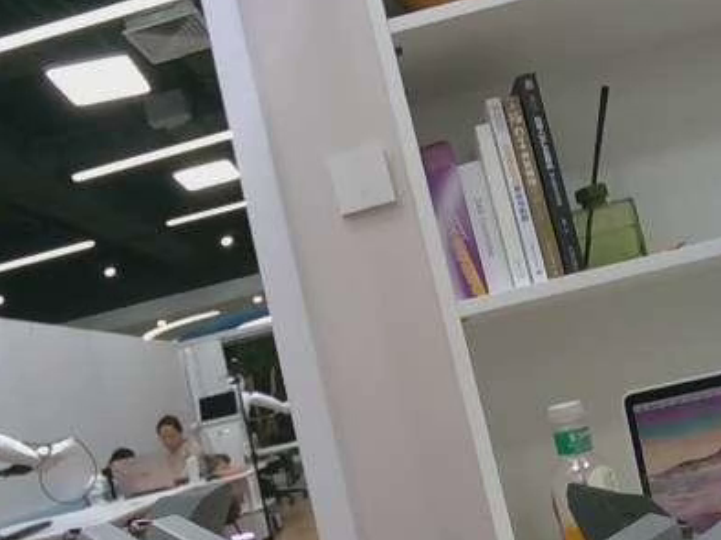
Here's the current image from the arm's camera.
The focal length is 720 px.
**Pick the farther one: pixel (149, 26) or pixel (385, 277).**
pixel (149, 26)

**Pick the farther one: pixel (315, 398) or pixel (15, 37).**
pixel (15, 37)

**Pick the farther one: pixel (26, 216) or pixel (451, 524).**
pixel (26, 216)

